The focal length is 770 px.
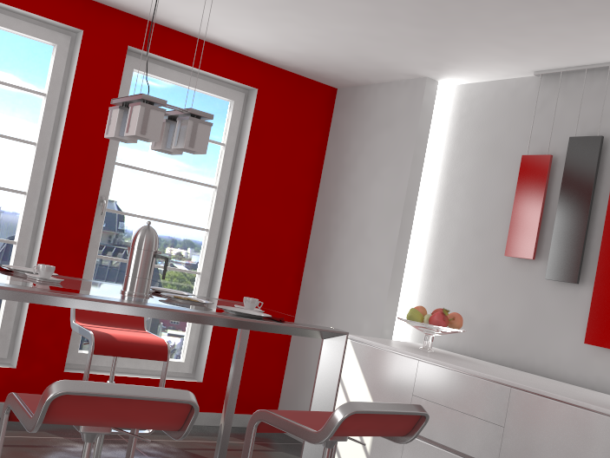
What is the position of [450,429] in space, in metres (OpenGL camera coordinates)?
(0.72, -0.99, -3.81)

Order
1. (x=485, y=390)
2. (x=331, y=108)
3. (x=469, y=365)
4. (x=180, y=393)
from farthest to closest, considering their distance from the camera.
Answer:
(x=331, y=108)
(x=469, y=365)
(x=485, y=390)
(x=180, y=393)

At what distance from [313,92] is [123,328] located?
257 centimetres

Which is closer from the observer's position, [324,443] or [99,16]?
[324,443]

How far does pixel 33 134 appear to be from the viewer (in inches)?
184

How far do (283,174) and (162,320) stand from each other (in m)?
1.36

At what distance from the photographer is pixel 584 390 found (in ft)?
12.5

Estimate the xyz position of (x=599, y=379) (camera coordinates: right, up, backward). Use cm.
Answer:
(150, -77, -398)

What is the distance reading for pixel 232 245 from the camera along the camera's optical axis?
542 centimetres

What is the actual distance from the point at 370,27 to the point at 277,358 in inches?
102

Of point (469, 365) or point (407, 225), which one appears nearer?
point (469, 365)

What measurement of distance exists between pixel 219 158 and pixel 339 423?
3.44m

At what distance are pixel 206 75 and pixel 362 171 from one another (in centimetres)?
128

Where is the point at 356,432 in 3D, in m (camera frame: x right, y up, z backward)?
(0.16, -0.63, -2.38)

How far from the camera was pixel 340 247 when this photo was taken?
5.50 metres

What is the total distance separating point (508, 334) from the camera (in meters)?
4.48

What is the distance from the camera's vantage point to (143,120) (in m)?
2.76

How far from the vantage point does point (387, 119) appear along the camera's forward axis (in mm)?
5339

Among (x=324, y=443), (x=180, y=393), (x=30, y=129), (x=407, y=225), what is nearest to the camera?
(x=180, y=393)

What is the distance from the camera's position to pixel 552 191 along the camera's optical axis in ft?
14.5

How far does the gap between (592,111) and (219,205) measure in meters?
2.52

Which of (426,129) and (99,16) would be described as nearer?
(99,16)

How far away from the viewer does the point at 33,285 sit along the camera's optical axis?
247 cm
